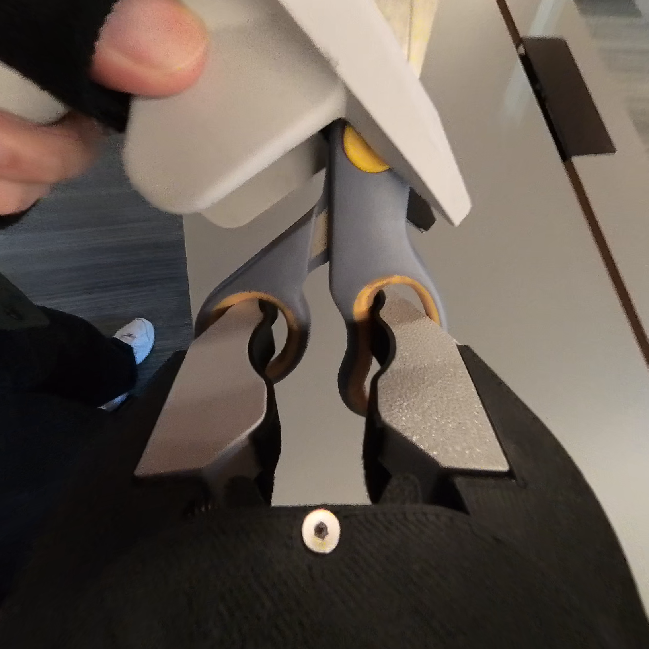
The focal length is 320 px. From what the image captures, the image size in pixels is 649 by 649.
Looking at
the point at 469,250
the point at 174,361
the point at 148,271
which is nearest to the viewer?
the point at 174,361

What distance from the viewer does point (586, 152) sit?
1.677 ft

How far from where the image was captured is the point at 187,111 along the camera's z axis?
2.51 inches

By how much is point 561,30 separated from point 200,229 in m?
0.760

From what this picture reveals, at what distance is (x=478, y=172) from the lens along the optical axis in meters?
0.471

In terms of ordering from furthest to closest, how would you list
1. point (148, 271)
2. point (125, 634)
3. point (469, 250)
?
point (148, 271) → point (469, 250) → point (125, 634)

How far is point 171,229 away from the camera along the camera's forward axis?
1148 mm

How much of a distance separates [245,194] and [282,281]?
0.105 ft

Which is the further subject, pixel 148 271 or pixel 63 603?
pixel 148 271

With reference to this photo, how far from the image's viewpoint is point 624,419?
1.381 ft

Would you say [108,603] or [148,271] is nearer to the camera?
[108,603]

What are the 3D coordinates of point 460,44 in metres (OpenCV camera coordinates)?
(0.231, -0.486, 0.522)

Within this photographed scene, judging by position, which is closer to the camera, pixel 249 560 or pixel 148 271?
pixel 249 560

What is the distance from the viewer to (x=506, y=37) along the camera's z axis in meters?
0.543

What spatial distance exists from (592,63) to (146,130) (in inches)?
33.43

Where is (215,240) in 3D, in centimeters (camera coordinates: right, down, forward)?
(-13.6, -10.8, 38.9)

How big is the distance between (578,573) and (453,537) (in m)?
0.019

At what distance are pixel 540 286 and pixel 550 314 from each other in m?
0.041

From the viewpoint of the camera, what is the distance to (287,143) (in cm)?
6.7

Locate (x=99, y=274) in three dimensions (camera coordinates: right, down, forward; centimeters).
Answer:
(-76.9, -18.3, 108.1)

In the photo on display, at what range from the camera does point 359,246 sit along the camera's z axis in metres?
0.096

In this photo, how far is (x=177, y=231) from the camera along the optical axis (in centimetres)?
114.9
